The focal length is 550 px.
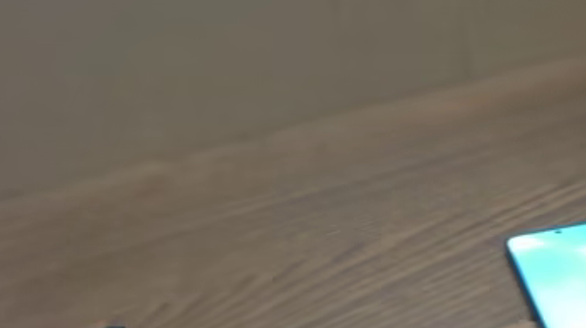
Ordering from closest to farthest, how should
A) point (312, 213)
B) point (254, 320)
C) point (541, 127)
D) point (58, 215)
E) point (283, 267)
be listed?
point (254, 320) < point (283, 267) < point (312, 213) < point (541, 127) < point (58, 215)

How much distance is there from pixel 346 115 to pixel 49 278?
0.323m

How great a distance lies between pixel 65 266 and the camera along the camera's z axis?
0.470 meters

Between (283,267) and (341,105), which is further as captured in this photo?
(341,105)

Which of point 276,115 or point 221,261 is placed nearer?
point 221,261

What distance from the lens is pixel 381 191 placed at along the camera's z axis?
460 millimetres

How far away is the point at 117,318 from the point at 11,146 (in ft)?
0.897

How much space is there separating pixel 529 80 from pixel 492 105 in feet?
0.254

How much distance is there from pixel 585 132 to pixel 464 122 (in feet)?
0.382

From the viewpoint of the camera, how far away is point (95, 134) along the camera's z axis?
593mm

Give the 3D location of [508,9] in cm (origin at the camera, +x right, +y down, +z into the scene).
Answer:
(25.0, -18.1, 60.8)

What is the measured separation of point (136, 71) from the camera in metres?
0.575

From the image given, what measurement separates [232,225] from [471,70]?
0.347 m

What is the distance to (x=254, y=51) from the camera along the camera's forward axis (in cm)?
58.5

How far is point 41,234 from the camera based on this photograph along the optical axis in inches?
20.65

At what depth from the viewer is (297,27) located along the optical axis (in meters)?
0.582

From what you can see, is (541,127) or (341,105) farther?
(341,105)

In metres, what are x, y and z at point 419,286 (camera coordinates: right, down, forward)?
(0.083, 0.080, 0.351)

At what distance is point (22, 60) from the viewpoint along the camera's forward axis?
21.90 inches

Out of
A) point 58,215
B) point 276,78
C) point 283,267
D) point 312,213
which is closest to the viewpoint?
point 283,267

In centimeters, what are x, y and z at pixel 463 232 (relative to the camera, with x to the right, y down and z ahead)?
(12.5, 5.0, 38.9)

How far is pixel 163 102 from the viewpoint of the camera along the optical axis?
591 millimetres

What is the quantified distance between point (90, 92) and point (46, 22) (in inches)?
2.86
